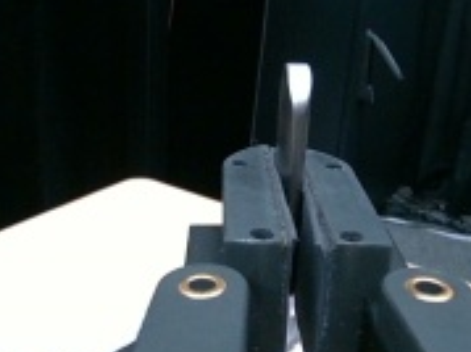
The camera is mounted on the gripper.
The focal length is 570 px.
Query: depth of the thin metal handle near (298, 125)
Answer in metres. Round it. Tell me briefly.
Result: 0.1 m, roughly.
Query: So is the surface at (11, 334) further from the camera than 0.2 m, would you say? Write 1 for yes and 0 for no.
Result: 1
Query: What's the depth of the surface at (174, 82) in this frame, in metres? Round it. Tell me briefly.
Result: Close to 1.6 m.
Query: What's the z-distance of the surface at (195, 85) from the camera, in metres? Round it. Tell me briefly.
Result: 1.6 m.
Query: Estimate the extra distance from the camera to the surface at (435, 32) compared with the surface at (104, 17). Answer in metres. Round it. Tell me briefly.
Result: 0.5 m.
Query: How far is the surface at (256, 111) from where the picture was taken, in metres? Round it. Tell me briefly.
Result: Close to 1.6 m.
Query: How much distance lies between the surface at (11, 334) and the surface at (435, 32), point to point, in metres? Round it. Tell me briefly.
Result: I'd say 1.9 m.
